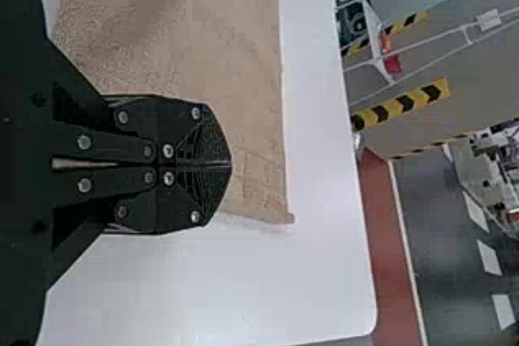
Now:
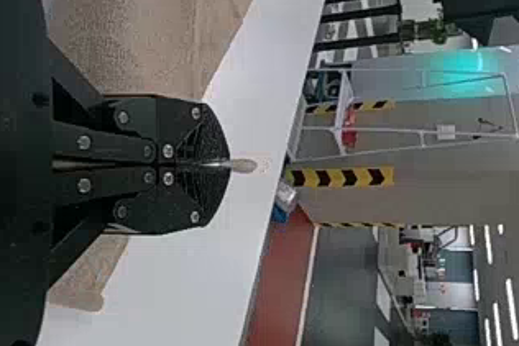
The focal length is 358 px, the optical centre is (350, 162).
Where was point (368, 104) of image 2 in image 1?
[399, 24]
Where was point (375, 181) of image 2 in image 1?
[432, 97]
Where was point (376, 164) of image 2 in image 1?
[428, 81]
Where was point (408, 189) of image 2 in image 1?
[468, 93]
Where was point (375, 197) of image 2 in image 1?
[437, 113]
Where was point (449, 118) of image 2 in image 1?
[488, 3]
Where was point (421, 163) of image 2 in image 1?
[473, 61]
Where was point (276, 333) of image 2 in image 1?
[388, 266]
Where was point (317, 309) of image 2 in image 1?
[417, 236]
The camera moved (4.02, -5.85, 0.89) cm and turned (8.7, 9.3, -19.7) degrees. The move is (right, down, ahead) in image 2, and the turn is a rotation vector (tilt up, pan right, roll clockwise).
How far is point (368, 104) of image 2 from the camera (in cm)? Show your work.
Same point in image 1: (399, 24)
Lens distortion: small
Corrected for the turn = (399, 24) rotated by (-8.7, -9.3, 19.7) degrees = (373, 98)
Shift in y = 98 - 104 = -6 px, too small to triangulate
Depth ≈ 281.4 cm
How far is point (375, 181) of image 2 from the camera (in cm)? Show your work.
Same point in image 1: (432, 97)
Lens distortion: small
Corrected for the turn = (432, 97) rotated by (-8.7, -9.3, 19.7) degrees = (380, 173)
Shift in y = 173 - 181 = -8 px, too small to triangulate
Depth ≈ 244.6 cm
